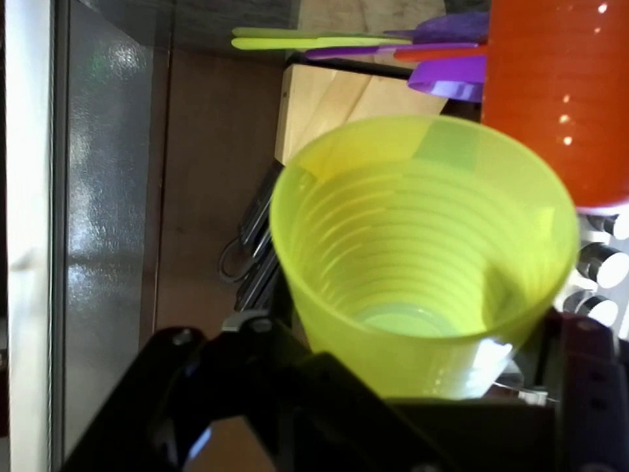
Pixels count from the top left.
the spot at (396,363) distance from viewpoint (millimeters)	114
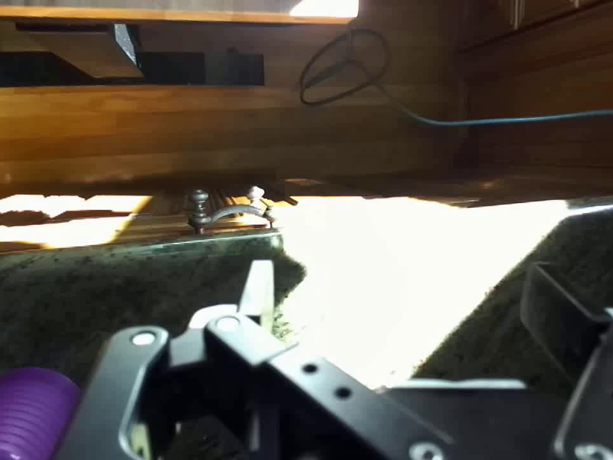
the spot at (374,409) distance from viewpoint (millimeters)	80
